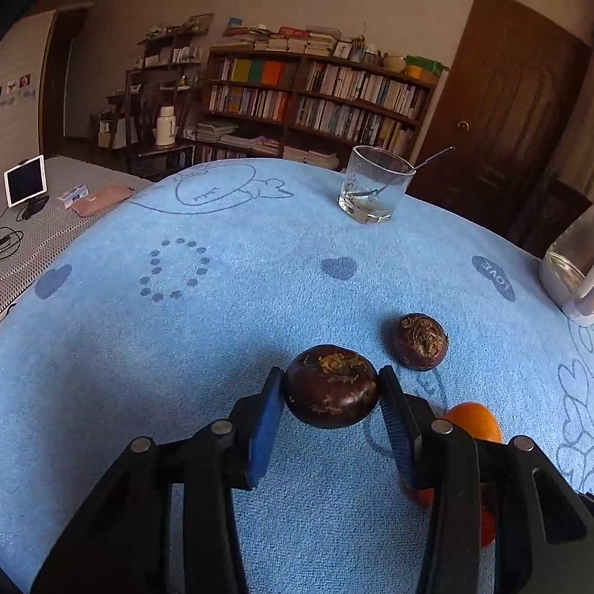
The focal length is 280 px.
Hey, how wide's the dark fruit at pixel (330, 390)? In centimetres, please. 3.7
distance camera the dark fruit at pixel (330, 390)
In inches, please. 4.0
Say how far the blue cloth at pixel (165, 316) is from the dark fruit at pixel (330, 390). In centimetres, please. 11.3
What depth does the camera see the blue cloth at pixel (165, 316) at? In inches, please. 5.9
